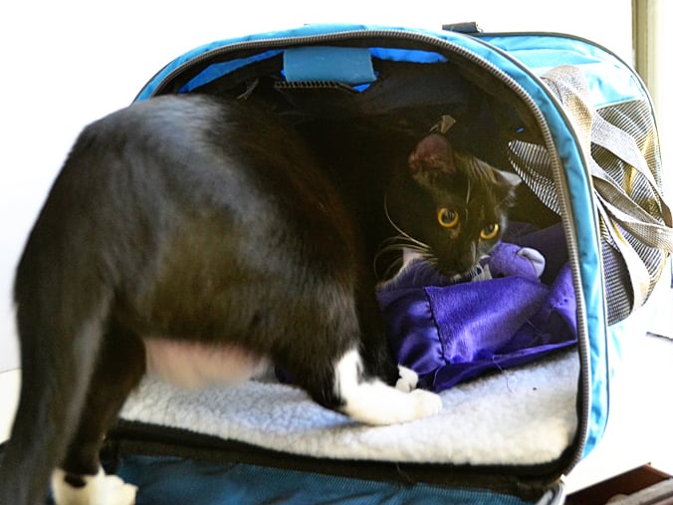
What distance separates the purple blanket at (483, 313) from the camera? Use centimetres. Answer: approx. 93.2 cm
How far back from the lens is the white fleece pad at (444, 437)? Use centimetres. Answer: approx. 78.2 cm
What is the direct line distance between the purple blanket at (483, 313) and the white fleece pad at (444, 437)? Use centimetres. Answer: approx. 17.2 cm
